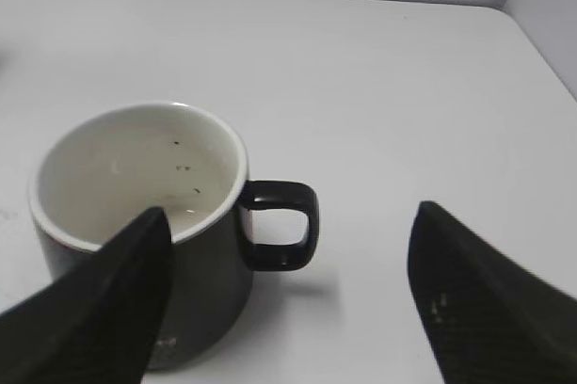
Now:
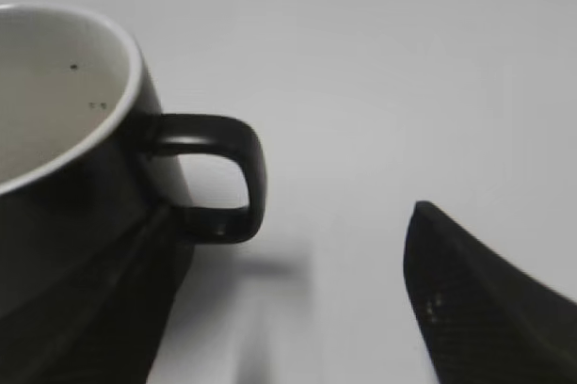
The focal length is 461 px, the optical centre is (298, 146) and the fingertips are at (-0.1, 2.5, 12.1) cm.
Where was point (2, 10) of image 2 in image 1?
[133, 106]
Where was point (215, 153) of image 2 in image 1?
[288, 208]
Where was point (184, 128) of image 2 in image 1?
[266, 190]
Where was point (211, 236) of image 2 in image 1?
[275, 265]
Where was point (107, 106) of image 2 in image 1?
[190, 169]
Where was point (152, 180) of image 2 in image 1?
[243, 226]
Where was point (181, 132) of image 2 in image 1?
[265, 193]
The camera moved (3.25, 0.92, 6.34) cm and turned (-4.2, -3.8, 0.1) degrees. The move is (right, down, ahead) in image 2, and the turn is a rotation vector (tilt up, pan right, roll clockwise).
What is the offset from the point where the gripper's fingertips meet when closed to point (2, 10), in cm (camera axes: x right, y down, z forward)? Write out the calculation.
Match in image 1: (133, 106)
Lens distortion: small
Without the rotation = (133, 106) rotated by (4.2, 3.8, -0.1) degrees = (165, 73)
Parallax in x = 165 - 2 = 163 px
Pixels from centre = 165 - 298 = -133 px
Depth = (focal length * move right - pixels from centre * move ahead) / parallax = (461 * 3.25 - (-133) * 6.34) / 163 = (1498.25 - (-843.22)) / 163 = 2341.47 / 163 = 14.4 cm
Right of the camera = (x - centre x) * depth / focal length = (2 - 298) * 14.4 / 461 = -9.2 cm
Down from the camera = (y - centre y) * depth / focal length = (10 - 146) * 14.4 / 461 = -4.2 cm
From the fingertips = (right, down, depth) - fingertips = (-9.2, -4.2, 14.4) - (-0.1, 2.5, 12.1) = (-9.1, -6.7, 2.3) cm
Between the fingers? no
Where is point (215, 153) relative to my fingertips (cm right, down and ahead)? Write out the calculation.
Match in image 1: (288, 208)
Lens distortion: small
Without the rotation = (288, 208) rotated by (4.2, 3.8, -0.1) degrees = (319, 174)
Parallax in x = 319 - 215 = 104 px
Pixels from centre = 319 - 298 = 21 px
Depth = (focal length * move right - pixels from centre * move ahead) / parallax = (461 * 3.25 - 21 * 6.34) / 104 = (1498.25 - 133.14) / 104 = 1365.11 / 104 = 13.1 cm
Right of the camera = (x - centre x) * depth / focal length = (215 - 298) * 13.1 / 461 = -2.4 cm
Down from the camera = (y - centre y) * depth / focal length = (153 - 146) * 13.1 / 461 = 0.2 cm
From the fingertips = (right, down, depth) - fingertips = (-2.4, 0.2, 13.1) - (-0.1, 2.5, 12.1) = (-2.3, -2.3, 1.0) cm
Between the fingers? no
